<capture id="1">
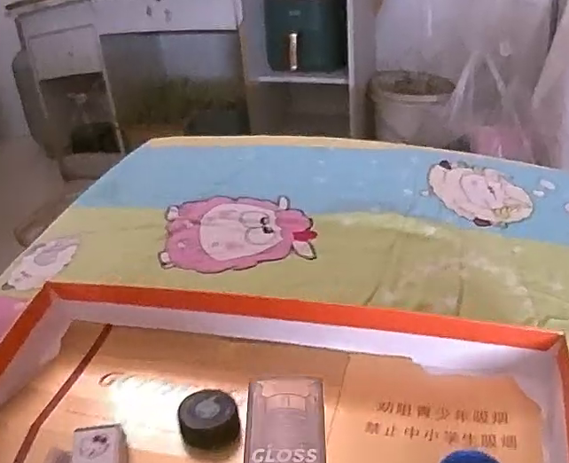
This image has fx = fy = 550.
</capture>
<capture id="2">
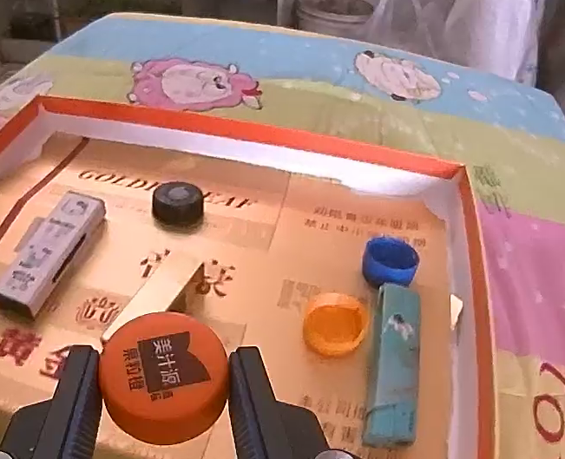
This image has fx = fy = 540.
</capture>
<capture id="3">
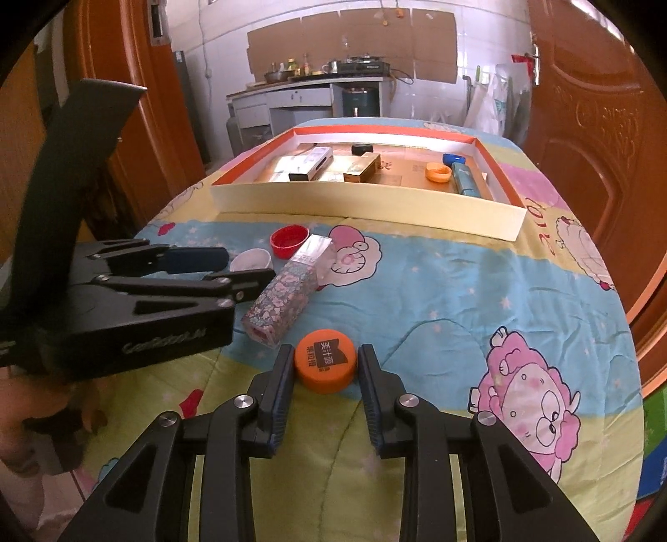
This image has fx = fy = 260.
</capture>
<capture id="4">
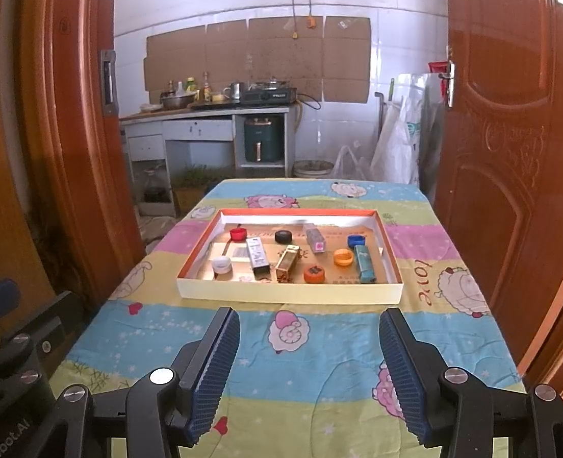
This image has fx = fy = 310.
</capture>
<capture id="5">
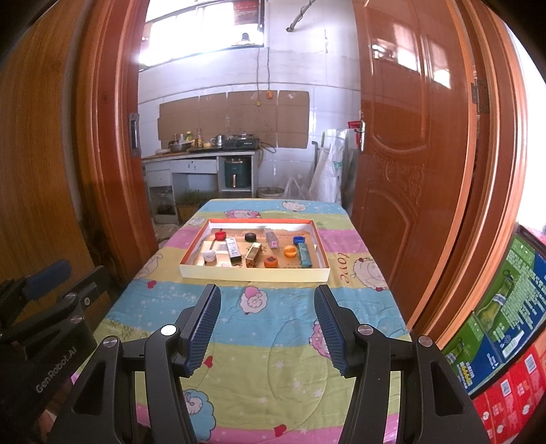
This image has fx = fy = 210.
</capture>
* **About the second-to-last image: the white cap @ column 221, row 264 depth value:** 18.3 inches
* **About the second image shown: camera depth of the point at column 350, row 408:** 8.9 inches
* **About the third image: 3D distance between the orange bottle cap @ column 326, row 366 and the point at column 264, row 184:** 6.8 inches
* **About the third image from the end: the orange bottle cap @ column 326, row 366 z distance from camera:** 4.3 inches
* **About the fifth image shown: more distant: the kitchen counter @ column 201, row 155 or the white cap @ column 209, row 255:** the kitchen counter
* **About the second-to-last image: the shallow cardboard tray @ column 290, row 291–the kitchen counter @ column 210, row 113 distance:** 65.3 inches
